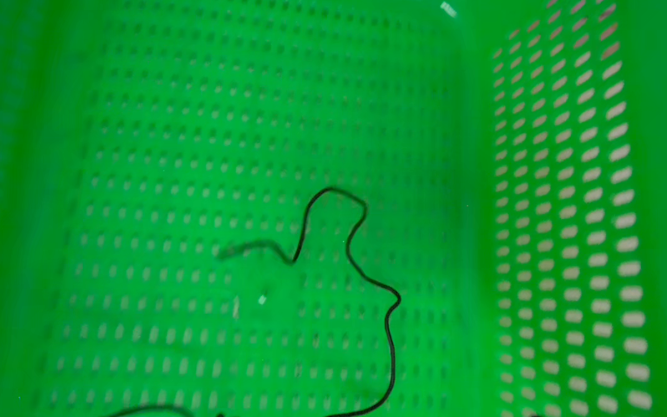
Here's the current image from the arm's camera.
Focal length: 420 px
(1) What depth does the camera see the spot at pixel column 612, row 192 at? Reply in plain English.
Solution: Depth: 5.2 inches.
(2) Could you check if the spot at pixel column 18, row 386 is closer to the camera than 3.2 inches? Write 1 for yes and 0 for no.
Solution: 0
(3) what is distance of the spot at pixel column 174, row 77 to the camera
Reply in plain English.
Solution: I'd estimate 8.1 inches.
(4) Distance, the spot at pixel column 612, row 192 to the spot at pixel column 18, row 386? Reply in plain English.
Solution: ~9.2 inches
